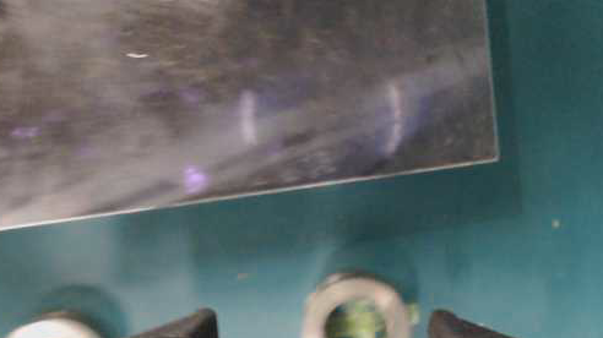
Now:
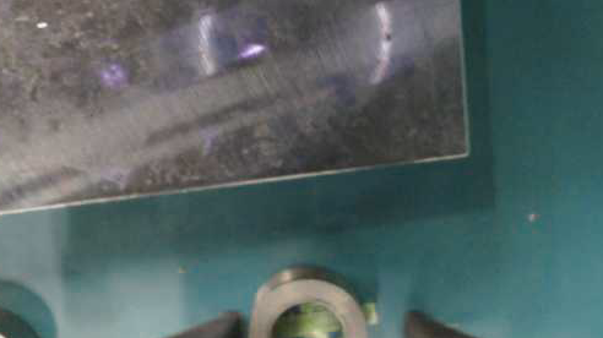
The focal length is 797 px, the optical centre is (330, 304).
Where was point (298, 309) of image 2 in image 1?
[346, 308]
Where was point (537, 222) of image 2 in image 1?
[561, 228]
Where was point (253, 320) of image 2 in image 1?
[304, 318]
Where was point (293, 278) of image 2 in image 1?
[340, 280]
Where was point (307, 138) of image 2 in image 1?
[358, 147]
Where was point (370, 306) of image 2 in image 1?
[411, 307]
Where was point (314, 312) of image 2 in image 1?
[362, 312]
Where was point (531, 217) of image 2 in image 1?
[555, 223]
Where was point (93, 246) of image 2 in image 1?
[165, 254]
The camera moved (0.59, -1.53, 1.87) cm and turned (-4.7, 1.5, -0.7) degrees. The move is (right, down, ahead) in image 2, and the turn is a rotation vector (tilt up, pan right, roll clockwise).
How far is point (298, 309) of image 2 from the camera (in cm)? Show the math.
Match in image 1: (346, 308)
Lens distortion: small
Corrected for the turn = (346, 308) rotated by (4.7, -1.5, 0.7) degrees = (325, 243)
Disparity in y = 243 - 309 = -66 px
Pixels from centre = 243 - 304 = -61 px
Depth = (focal length · move down - pixels from centre · move ahead) / disparity = (797 · (-1.53) - (-61) · 1.87) / (-66) = (-1219.41 - (-114.07)) / (-66) = -1105.34 / (-66) = 16.7 cm
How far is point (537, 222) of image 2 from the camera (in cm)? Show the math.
Match in image 1: (561, 228)
Lens distortion: small
Corrected for the turn = (561, 228) rotated by (4.7, -1.5, 0.7) degrees = (542, 165)
Disparity in y = 165 - 222 = -57 px
Pixels from centre = 165 - 304 = -139 px
Depth = (focal length · move down - pixels from centre · move ahead) / disparity = (797 · (-1.53) - (-139) · 1.87) / (-57) = (-1219.41 - (-259.93)) / (-57) = -959.48 / (-57) = 16.8 cm
